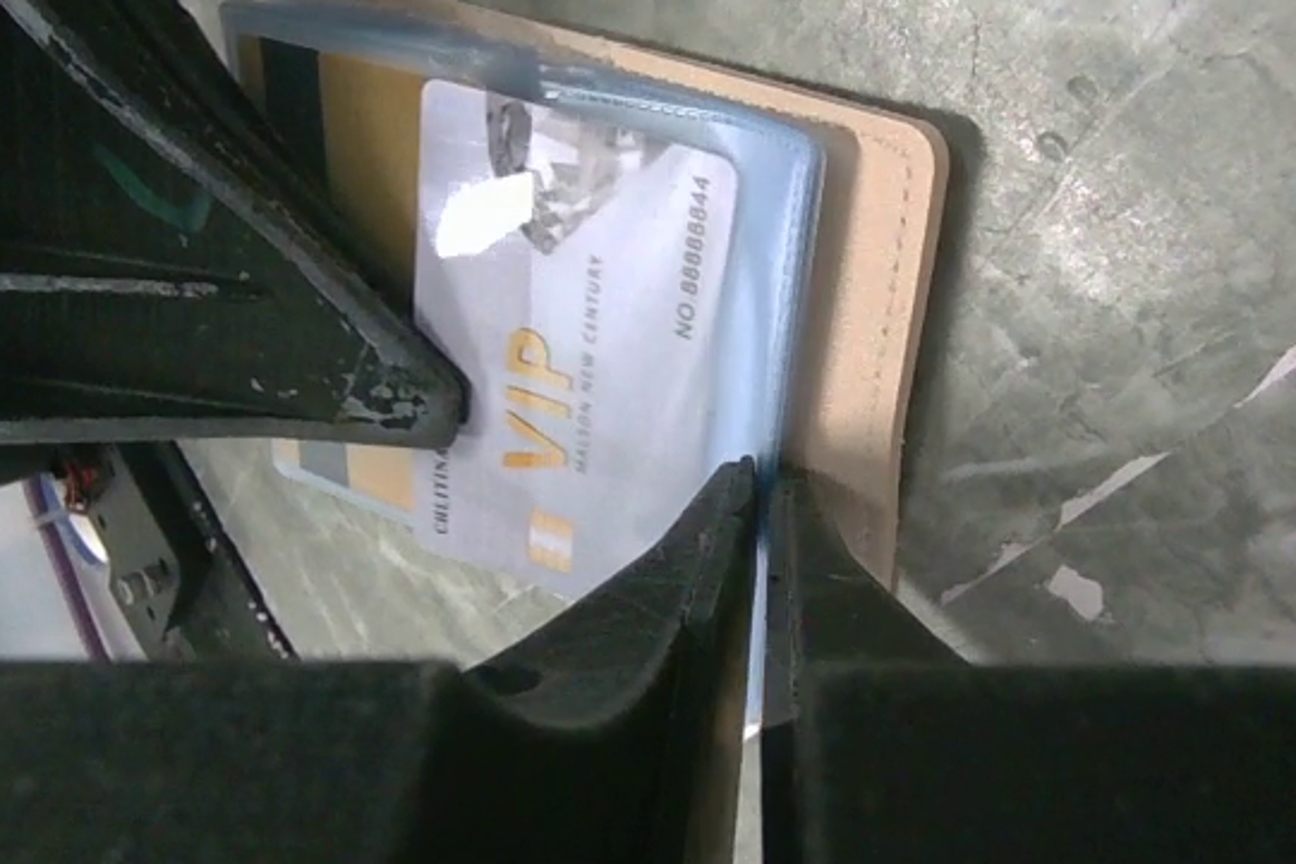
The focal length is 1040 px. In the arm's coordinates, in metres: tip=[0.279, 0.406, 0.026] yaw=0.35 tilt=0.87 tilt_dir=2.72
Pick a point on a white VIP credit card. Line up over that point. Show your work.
White VIP credit card: pixel (576, 211)
Going straight down, the gripper lands at: (807, 465)
Offset right in the image ≈ -0.031 m
Offset up in the image ≈ 0.037 m
Image right, in the arm's axes = (cos(yaw), sin(yaw)) = (cos(0.35), sin(0.35)) = (0.939, 0.343)
Image up, in the arm's axes = (-sin(yaw), cos(yaw)) = (-0.343, 0.939)
Move = offset right × image right + offset up × image up = -0.031 × (0.939, 0.343) + 0.037 × (-0.343, 0.939) = (-0.042, 0.024) m
Goal = tip + move = (0.279, 0.406) + (-0.042, 0.024) = (0.237, 0.430) m
Distance to move = √((-0.042)² + 0.024²) = 0.048 m
Lined up before moving (within 0.02 m)? 0.048 ≥ 0.02, so no
